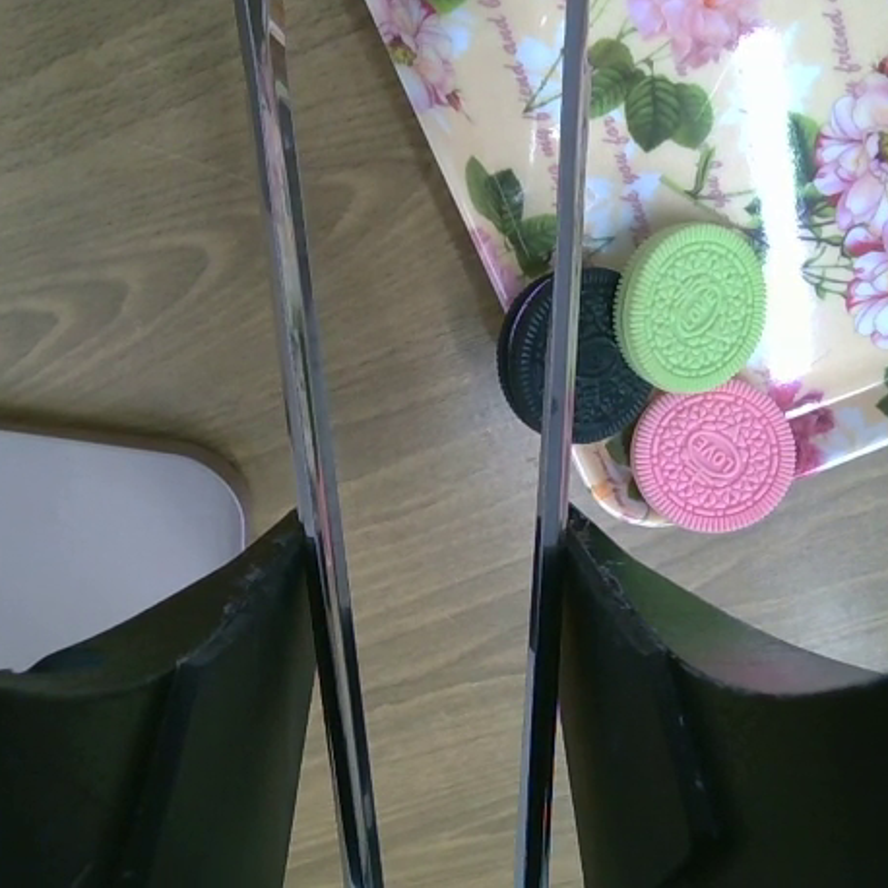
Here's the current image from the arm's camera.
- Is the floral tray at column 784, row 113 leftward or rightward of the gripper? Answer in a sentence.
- I'm going with right.
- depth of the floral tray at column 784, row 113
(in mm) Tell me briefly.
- Depth: 192 millimetres.
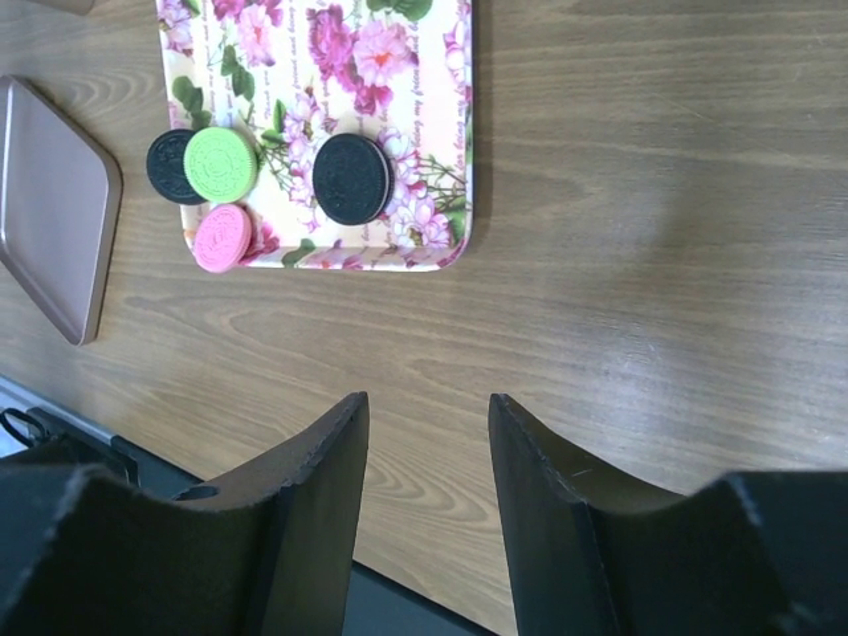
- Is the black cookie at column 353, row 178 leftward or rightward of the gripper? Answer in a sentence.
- I'm going with left.
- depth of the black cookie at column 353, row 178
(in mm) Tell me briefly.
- Depth: 262 millimetres.
